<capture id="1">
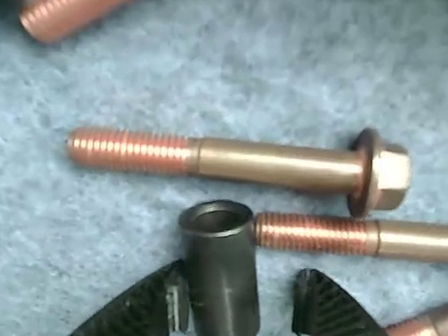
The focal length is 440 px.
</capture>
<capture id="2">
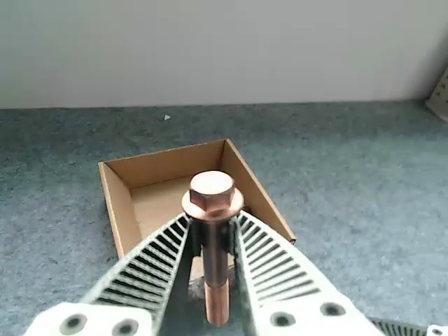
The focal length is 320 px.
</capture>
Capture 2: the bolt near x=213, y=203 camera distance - 113 mm
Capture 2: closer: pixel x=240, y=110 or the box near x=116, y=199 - the box near x=116, y=199
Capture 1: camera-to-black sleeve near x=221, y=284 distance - 98 mm
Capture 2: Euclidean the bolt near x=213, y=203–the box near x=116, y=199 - 220 mm
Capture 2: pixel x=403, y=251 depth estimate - 360 mm
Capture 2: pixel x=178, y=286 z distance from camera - 96 mm
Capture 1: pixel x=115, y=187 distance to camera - 108 mm
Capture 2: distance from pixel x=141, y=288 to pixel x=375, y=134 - 511 mm
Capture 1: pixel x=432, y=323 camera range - 116 mm
